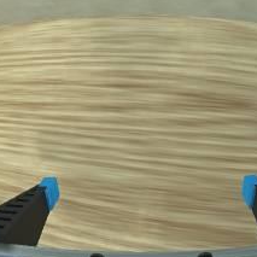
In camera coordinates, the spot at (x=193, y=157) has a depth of 26.8 cm.
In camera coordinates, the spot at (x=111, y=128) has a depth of 28.7 cm.
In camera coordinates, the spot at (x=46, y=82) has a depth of 30.4 cm.
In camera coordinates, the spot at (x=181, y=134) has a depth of 27.0 cm.
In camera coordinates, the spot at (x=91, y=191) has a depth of 29.8 cm.
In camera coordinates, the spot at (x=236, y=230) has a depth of 25.9 cm.
